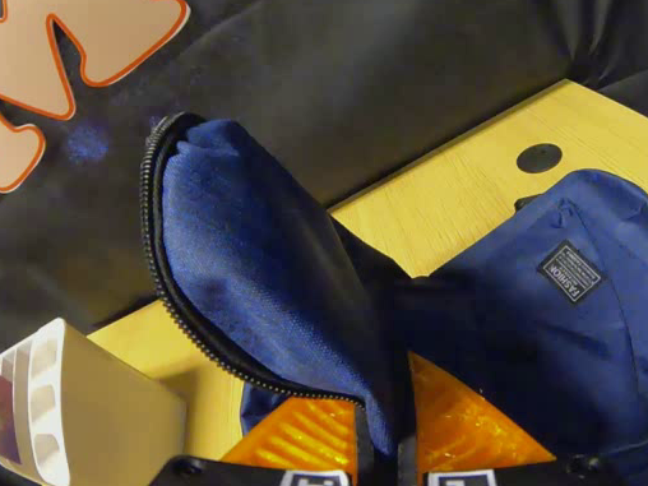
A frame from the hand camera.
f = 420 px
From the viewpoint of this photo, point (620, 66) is 40.1 centimeters away.
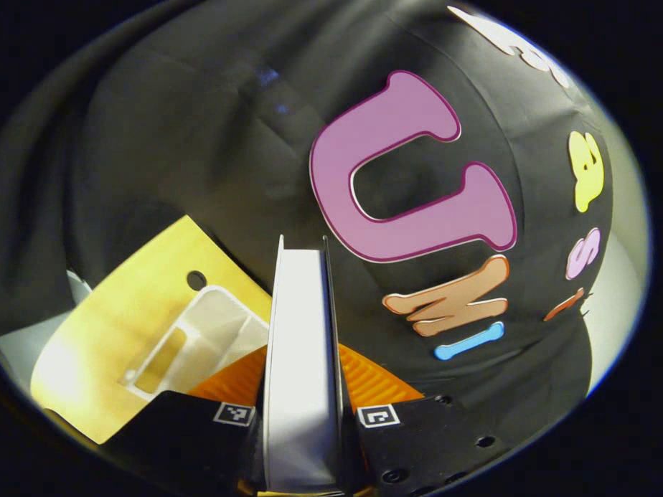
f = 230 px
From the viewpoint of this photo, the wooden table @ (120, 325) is 23.2 centimeters away.
